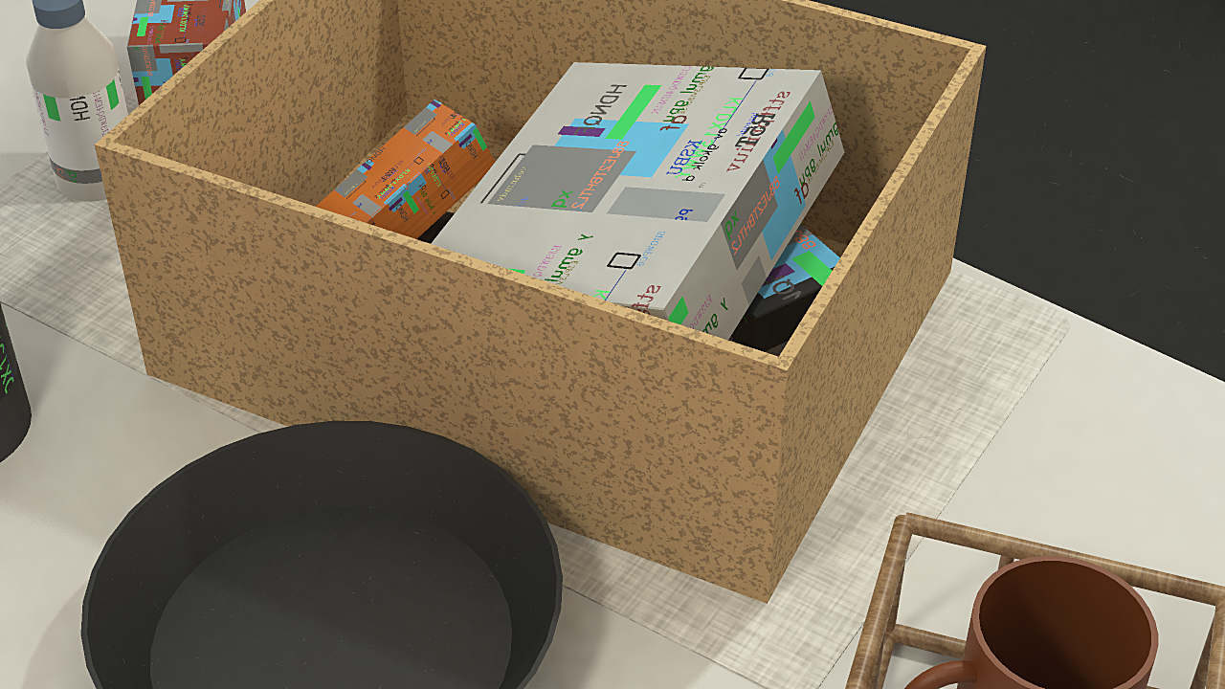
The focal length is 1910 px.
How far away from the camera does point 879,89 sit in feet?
3.727

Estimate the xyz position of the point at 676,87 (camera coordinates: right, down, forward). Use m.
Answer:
(0.037, -0.149, 1.111)

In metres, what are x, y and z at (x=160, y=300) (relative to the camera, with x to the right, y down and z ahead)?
(-0.257, -0.025, 1.086)

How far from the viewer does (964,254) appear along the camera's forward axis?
2513 mm

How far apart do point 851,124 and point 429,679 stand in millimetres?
431

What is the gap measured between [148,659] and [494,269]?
26.9 cm

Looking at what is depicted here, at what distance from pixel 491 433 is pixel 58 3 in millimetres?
410

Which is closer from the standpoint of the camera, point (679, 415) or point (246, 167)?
point (679, 415)

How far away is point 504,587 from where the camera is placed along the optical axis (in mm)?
1011

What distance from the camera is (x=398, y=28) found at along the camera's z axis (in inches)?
50.34

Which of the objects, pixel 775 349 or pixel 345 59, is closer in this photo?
pixel 775 349

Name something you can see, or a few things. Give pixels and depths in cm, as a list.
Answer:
- bottle [74,94]: 120.3 cm

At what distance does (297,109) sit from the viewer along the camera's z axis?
1.191 metres

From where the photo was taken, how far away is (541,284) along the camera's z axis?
939 mm

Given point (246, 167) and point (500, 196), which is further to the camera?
point (246, 167)

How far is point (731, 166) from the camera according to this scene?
103.5cm

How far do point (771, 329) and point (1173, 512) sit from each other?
24.4 centimetres

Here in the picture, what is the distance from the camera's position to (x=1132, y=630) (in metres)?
0.880
